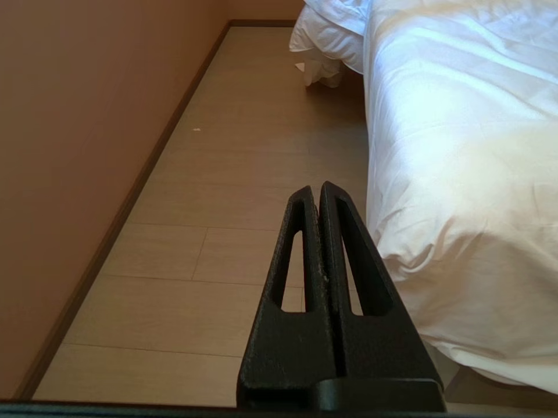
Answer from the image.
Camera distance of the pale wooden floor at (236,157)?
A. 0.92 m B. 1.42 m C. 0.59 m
B. 1.42 m
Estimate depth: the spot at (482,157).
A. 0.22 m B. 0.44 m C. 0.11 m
B. 0.44 m
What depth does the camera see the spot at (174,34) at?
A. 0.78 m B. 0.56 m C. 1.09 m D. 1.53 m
D. 1.53 m
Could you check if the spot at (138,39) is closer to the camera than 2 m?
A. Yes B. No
A. Yes
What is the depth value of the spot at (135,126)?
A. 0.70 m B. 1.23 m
B. 1.23 m
